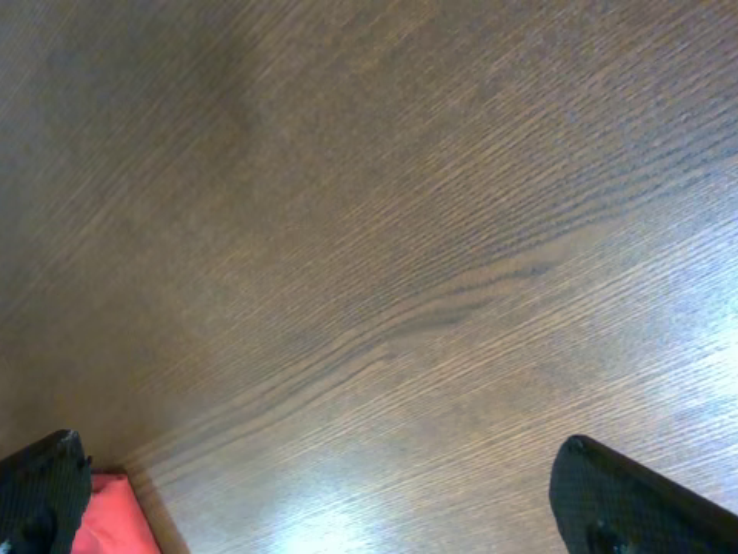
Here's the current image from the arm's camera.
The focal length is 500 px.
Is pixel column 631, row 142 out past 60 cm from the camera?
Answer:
no
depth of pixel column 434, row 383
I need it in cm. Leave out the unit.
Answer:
29
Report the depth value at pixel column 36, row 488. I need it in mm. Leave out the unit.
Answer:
73
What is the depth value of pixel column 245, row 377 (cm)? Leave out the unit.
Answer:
32
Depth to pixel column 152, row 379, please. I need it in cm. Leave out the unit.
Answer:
34
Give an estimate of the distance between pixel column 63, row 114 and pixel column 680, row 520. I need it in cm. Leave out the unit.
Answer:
36
